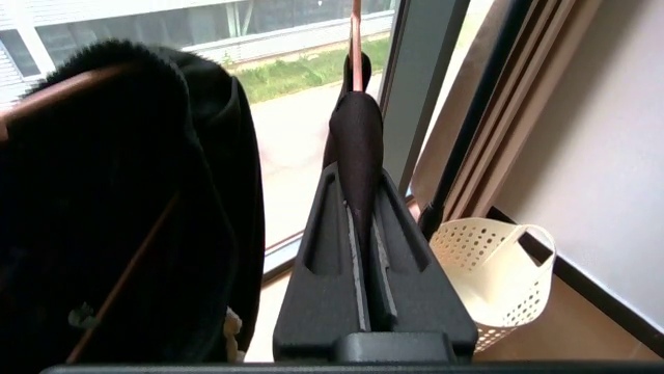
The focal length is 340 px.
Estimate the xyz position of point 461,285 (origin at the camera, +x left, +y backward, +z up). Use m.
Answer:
(-0.488, -1.231, -0.362)

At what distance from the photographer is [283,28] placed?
0.658m

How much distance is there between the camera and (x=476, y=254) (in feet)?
3.940

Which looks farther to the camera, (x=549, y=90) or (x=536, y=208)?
(x=536, y=208)

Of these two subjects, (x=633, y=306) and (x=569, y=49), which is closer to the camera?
(x=569, y=49)

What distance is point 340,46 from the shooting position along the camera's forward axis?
77.2 cm

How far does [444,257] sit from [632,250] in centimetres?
61.0

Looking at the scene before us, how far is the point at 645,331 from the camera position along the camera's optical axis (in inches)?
46.49

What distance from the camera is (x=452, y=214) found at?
50.22 inches

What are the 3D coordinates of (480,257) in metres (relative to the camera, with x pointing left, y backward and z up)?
(-0.546, -1.200, -0.252)

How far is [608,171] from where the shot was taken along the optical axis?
106.2 cm

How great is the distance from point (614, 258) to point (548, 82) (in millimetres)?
712

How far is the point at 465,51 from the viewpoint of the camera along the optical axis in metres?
0.922

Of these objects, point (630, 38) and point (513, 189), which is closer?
point (630, 38)

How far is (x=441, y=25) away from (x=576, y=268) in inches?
44.06

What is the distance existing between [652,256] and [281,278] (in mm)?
1259

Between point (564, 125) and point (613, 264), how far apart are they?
0.541 m

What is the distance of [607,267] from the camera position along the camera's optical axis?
3.912 feet

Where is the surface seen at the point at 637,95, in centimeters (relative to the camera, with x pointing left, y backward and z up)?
(-85.8, -92.1, 25.5)

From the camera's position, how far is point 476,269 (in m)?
1.211

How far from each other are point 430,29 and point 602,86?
0.597 m
